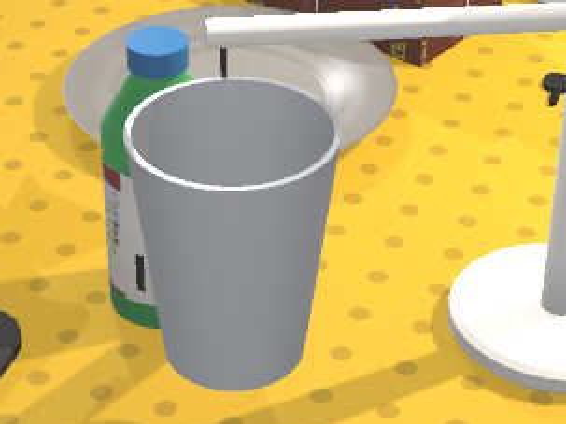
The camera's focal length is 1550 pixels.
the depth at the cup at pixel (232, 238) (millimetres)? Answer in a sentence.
It's 625 millimeters away.
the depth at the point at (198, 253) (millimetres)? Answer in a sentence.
It's 634 millimeters away.
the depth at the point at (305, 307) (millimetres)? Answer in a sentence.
It's 677 millimeters away.
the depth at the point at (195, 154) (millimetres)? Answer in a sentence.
It's 693 millimeters away.
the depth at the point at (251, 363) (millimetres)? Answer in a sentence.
It's 675 millimeters away.
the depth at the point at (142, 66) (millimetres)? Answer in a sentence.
It's 731 millimeters away.
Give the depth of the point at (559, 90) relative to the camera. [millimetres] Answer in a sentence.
I'd say 1000 millimeters.
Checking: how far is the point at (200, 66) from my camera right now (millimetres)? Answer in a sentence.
The point at (200, 66) sits about 1021 millimeters away.
